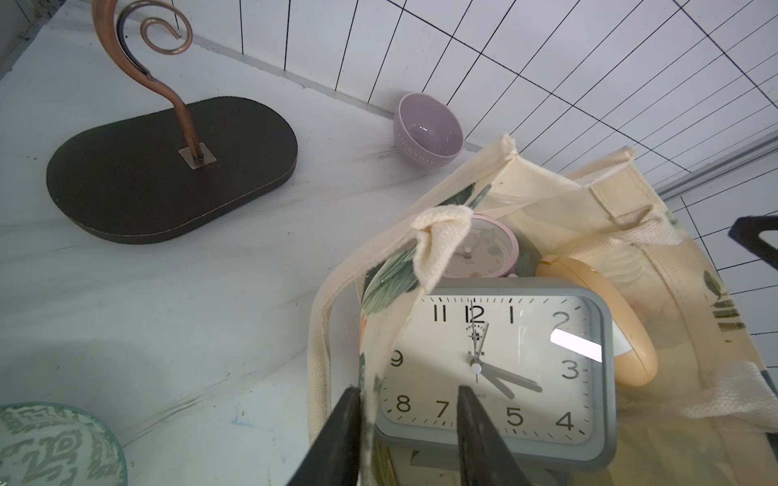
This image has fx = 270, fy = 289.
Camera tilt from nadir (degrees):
33 deg
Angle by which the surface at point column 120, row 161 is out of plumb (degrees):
89 deg
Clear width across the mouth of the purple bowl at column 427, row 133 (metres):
0.10 m
